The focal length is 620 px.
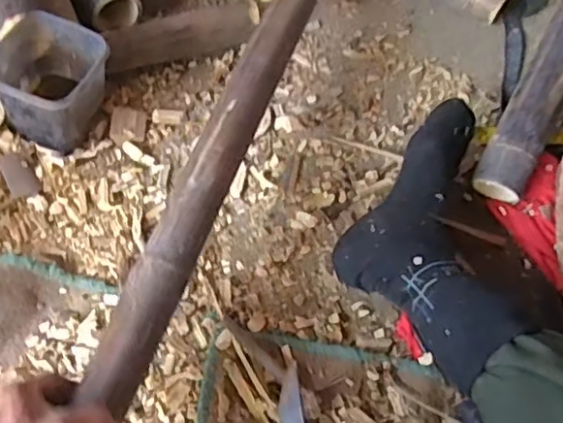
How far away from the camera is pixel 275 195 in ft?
2.505

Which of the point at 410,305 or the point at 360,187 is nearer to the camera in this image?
the point at 410,305

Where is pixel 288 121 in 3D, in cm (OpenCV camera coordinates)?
(0.6, -11.6, 81.5)

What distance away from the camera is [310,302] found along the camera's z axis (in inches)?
27.59

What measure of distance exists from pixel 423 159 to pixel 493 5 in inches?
12.91

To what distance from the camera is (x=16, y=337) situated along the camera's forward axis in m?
0.640

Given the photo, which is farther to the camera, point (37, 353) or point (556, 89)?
point (556, 89)

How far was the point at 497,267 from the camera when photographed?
0.744 metres

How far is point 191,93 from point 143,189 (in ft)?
0.526

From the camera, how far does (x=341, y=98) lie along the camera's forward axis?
0.843 m

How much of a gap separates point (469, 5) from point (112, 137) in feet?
1.724

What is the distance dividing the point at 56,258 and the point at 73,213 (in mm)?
58

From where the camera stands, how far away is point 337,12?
36.27 inches

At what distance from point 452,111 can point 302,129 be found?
186 millimetres

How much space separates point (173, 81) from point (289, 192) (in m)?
0.228

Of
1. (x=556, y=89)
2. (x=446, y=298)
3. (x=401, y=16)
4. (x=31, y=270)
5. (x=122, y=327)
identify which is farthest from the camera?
(x=401, y=16)

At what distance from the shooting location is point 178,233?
0.583 meters

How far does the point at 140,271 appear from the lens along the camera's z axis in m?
0.563

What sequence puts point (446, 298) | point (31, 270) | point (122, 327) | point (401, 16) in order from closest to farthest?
point (122, 327)
point (446, 298)
point (31, 270)
point (401, 16)

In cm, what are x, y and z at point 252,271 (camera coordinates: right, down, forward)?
(-3.5, 6.9, 71.5)

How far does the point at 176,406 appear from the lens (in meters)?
0.623

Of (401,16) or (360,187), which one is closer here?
(360,187)

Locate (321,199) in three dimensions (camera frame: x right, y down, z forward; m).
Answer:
(0.045, -0.014, 0.758)
